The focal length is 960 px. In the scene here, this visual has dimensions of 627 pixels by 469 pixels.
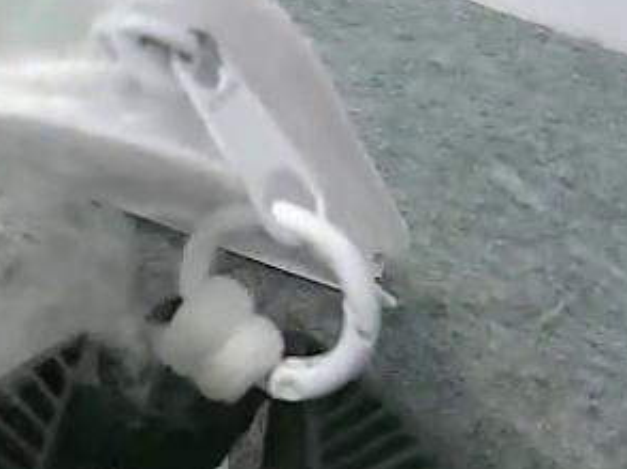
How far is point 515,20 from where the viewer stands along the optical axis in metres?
0.40

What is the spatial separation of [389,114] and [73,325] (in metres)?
0.14

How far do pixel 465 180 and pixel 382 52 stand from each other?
7.7 cm

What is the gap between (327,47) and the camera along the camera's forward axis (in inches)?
14.30

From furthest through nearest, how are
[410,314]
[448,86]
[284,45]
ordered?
1. [448,86]
2. [410,314]
3. [284,45]

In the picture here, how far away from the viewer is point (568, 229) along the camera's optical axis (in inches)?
11.81

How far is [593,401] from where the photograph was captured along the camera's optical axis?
251mm

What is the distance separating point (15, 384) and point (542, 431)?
158 millimetres

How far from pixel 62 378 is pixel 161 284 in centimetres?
14.0

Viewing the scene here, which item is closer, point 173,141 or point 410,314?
point 173,141

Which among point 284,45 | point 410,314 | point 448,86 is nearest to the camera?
point 284,45

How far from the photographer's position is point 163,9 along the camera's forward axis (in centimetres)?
10.9

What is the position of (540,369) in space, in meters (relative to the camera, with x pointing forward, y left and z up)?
(0.257, -0.057, -0.034)

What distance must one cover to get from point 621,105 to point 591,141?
30 mm

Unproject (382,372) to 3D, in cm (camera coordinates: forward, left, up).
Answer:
(24.9, -1.7, -3.4)

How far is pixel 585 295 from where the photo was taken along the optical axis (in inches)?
11.00

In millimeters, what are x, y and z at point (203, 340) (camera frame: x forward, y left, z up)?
(121, 14, -13)

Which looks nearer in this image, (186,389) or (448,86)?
(186,389)

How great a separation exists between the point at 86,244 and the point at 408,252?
3.64 inches

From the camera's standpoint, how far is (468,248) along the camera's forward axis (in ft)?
0.95

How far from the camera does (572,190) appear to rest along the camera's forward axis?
315 mm

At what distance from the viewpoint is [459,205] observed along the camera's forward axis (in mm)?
302
